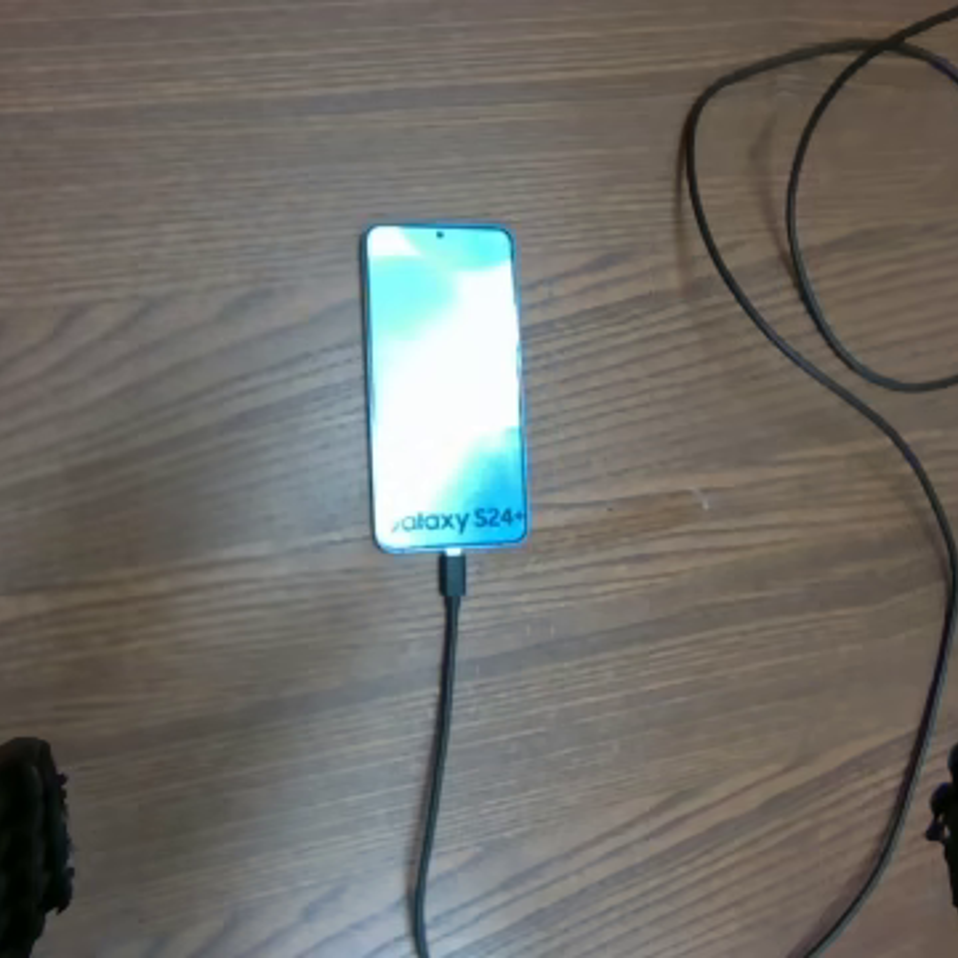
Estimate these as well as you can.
The left/right gap between the gripper fingers and the phone at pixel (445, 397) measures 17 mm to the left.
For the fingertips to be even with the phone at pixel (445, 397), the arm must advance 324 mm.
